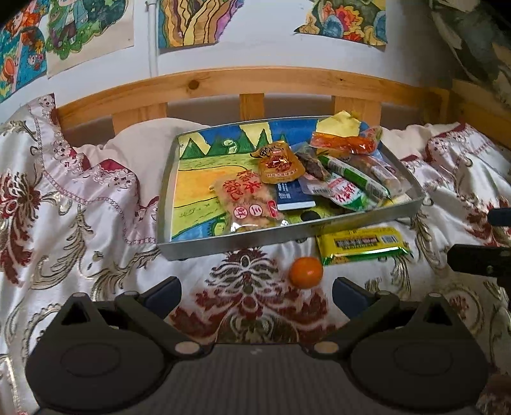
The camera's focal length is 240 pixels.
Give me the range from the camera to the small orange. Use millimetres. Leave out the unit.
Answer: 228
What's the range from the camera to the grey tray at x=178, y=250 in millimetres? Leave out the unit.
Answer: 256
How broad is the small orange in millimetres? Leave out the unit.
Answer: 35
